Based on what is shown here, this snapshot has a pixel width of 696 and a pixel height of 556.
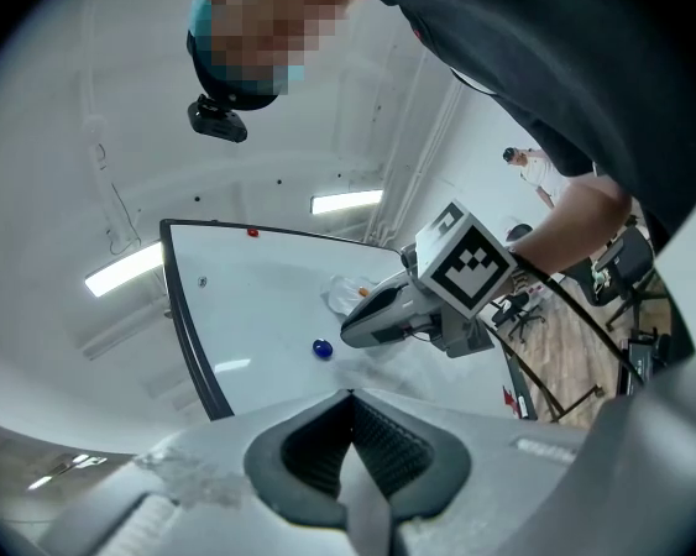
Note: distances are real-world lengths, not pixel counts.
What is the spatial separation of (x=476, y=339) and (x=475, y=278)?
0.106 metres

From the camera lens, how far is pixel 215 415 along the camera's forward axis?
11.7 cm

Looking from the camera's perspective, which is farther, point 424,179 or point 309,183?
point 424,179

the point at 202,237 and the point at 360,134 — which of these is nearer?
the point at 202,237

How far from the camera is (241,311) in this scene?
0.231 metres

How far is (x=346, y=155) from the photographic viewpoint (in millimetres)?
2742

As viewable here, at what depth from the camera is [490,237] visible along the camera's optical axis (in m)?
0.123

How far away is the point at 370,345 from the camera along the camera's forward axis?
197mm

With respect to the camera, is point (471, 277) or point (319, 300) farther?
point (319, 300)

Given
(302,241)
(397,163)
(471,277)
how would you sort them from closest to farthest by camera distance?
(471,277)
(302,241)
(397,163)

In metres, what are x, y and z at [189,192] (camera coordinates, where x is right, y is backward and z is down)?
(-1.701, -1.582, -0.970)

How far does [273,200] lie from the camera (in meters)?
2.419

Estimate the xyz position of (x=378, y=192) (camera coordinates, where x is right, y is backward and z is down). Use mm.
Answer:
(446, -2582, -1248)

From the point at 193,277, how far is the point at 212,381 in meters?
0.167

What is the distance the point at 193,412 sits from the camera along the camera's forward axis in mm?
1291

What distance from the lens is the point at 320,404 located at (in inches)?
3.20

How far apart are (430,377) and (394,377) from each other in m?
0.100

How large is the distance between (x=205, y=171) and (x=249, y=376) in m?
2.371

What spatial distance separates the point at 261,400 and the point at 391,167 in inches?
137.41

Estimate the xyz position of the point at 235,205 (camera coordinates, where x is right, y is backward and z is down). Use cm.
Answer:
(-139.5, -206.7, -92.7)

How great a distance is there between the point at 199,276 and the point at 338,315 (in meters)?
0.239

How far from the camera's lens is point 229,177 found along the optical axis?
1.809 m

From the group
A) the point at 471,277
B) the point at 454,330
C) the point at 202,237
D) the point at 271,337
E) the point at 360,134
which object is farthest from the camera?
the point at 360,134
